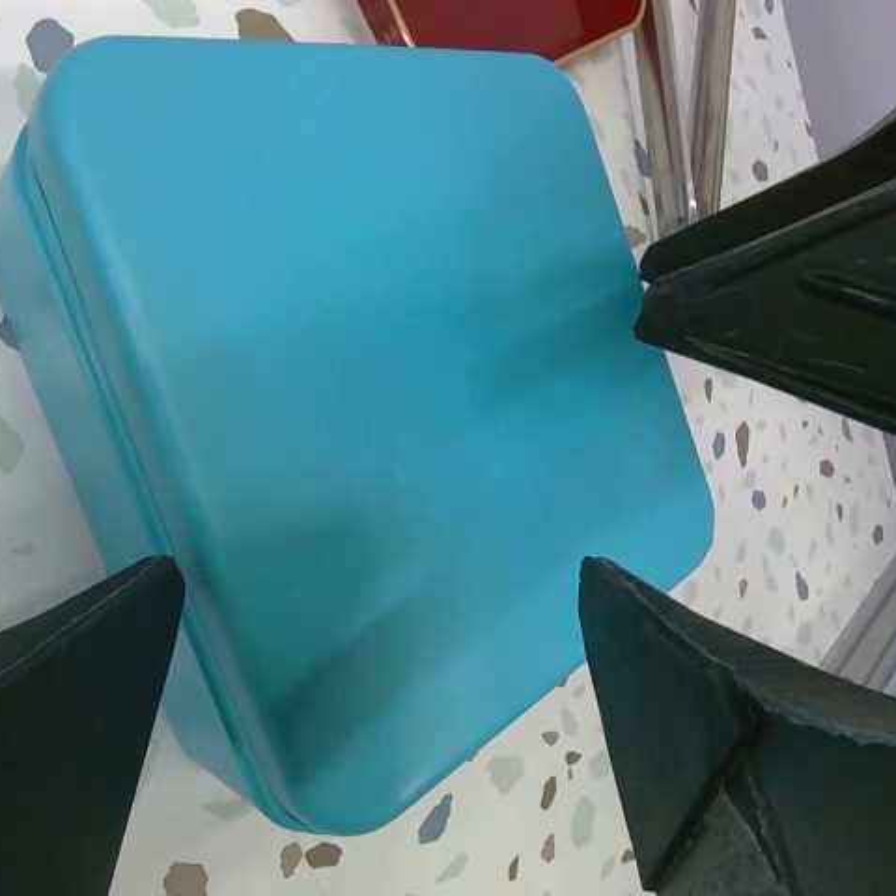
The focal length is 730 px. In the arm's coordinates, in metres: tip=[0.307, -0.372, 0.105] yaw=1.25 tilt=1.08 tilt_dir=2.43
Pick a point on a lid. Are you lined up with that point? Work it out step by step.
Lid: pixel (350, 256)
Where the gripper would land, going straight down: (327, 569)
Error right in the image ≈ 0.005 m
Error up in the image ≈ 0.073 m
Image right, in the arm's axes = (cos(yaw), sin(yaw)) = (cos(1.25), sin(1.25)) = (0.315, 0.949)
Image up, in the arm's axes = (-sin(yaw), cos(yaw)) = (-0.949, 0.315)
Move = error right × image right + error up × image up = 0.005 × (0.315, 0.949) + 0.073 × (-0.949, 0.315) = (-0.068, 0.028) m
New position = tip + move = (0.307, -0.372) + (-0.068, 0.028) = (0.239, -0.344) m
Length of the move = √((-0.068)² + 0.028²) = 0.074 m
Lined up (within 0.02 m)? 0.074 ≥ 0.02, so no
